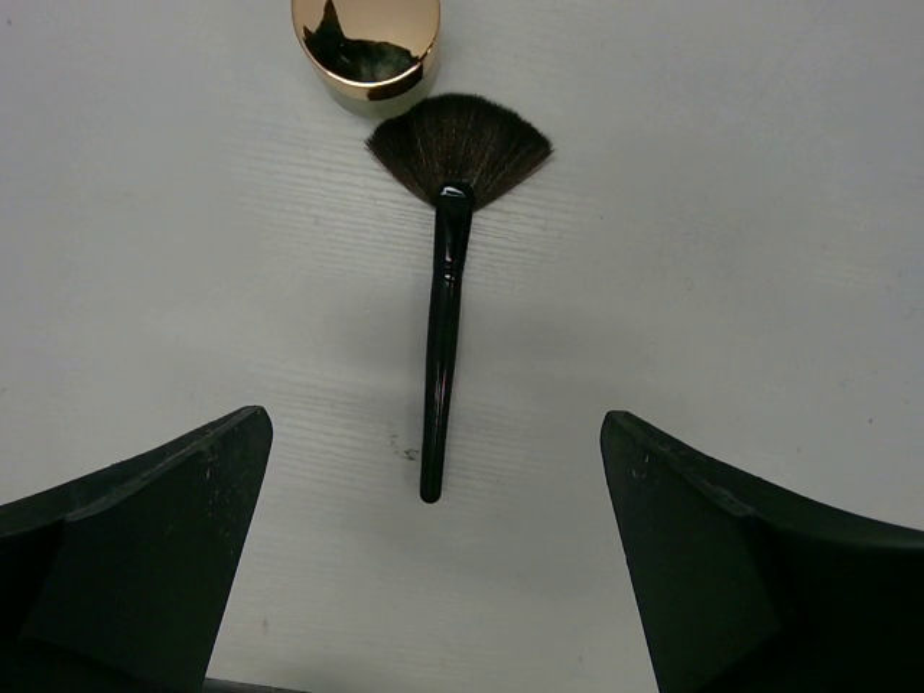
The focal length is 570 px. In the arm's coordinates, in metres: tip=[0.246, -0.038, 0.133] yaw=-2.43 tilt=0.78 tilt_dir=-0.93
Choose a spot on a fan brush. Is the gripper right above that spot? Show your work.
Fan brush: pixel (441, 332)
Going straight down, the gripper lands at: (430, 367)
Error right in the picture ≈ 0.005 m
Error up in the picture ≈ 0.015 m
Picture right, in the arm's axes = (cos(yaw), sin(yaw)) = (cos(-2.43), sin(-2.43)) = (-0.757, -0.653)
Picture up, in the arm's axes = (-sin(yaw), cos(yaw)) = (0.653, -0.757)
Move = error right · picture right + error up · picture up = 0.005 · (-0.757, -0.653) + 0.015 · (0.653, -0.757) = (0.006, -0.015) m
New position = tip + move = (0.246, -0.038) + (0.006, -0.015) = (0.252, -0.053) m
Length of the move = √(0.006² + (-0.015)²) = 0.016 m
Lined up (within 0.02 m)? 0.016 < 0.02, so yes
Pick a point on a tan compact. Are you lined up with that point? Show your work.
Tan compact: pixel (364, 51)
Going straight down, the gripper lands at: (430, 367)
Error right in the picture ≈ -0.024 m
Error up in the picture ≈ 0.122 m
Picture right, in the arm's axes = (cos(yaw), sin(yaw)) = (cos(-2.43), sin(-2.43)) = (-0.757, -0.653)
Picture up, in the arm's axes = (-sin(yaw), cos(yaw)) = (0.653, -0.757)
Move = error right · picture right + error up · picture up = -0.024 · (-0.757, -0.653) + 0.122 · (0.653, -0.757) = (0.098, -0.077) m
New position = tip + move = (0.246, -0.038) + (0.098, -0.077) = (0.344, -0.115) m
Length of the move = √(0.098² + (-0.077)²) = 0.125 m
Lined up (within 0.02 m)? 0.125 ≥ 0.02, so no
